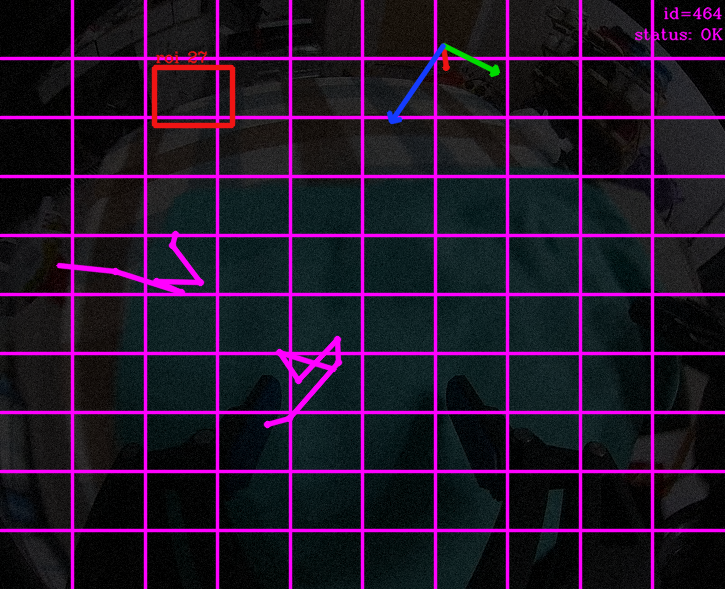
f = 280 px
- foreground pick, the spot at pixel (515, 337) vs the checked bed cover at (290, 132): spot at pixel (515, 337)
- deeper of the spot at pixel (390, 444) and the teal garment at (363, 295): teal garment at (363, 295)
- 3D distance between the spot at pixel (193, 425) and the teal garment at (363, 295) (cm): 10.2
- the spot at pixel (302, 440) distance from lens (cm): 10.6
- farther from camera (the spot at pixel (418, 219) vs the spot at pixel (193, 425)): spot at pixel (418, 219)
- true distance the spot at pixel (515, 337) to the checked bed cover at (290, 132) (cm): 29.1
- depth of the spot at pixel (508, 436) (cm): 7.2
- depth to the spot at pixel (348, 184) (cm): 22.9
